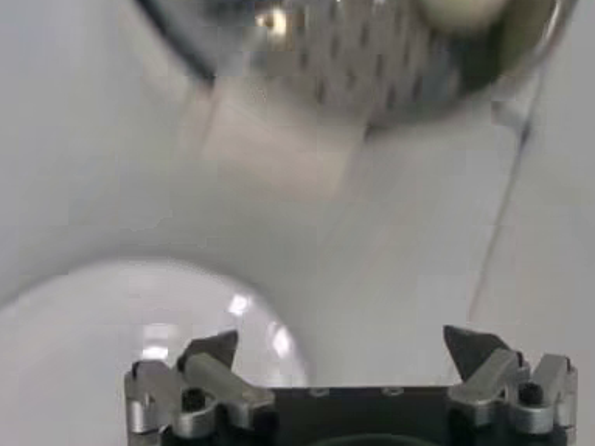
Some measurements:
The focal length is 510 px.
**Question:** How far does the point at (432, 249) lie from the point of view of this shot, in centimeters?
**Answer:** 53.8cm.

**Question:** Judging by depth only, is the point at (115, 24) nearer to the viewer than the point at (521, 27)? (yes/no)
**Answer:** No.

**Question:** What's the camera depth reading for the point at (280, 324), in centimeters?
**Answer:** 45.9cm.

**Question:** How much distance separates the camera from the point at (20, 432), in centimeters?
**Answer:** 40.4cm.

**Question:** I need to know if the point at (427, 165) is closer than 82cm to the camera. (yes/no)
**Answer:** Yes.

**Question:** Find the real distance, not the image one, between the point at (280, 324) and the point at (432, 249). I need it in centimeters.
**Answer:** 18.8cm.

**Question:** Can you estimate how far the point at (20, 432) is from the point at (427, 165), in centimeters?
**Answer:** 43.4cm.

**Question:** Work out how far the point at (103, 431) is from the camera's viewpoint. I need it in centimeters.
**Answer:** 42.8cm.

